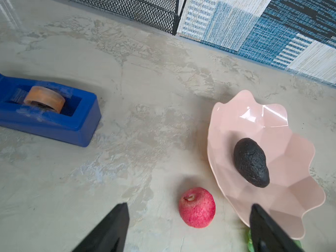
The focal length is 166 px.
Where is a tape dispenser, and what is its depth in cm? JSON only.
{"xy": [28, 118], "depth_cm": 21.4}
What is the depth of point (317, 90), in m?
0.596
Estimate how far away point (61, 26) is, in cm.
35.7
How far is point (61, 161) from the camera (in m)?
0.251
